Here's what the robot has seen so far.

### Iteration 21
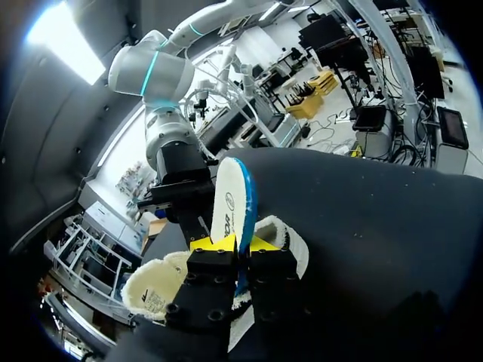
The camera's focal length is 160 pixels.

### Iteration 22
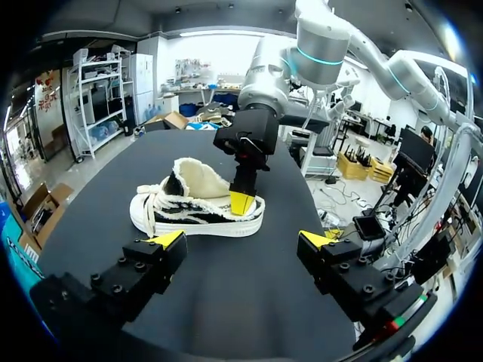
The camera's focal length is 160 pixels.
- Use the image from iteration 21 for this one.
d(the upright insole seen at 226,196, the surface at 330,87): 275.1 centimeters.
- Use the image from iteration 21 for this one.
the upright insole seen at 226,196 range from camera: 12.0 centimeters.
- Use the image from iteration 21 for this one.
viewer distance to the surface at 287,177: 26.5 centimeters.
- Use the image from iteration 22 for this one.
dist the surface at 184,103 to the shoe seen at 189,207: 462.5 centimeters.
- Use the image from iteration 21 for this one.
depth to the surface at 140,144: 389.9 centimeters.
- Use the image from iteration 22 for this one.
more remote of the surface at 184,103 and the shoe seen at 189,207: The surface at 184,103.
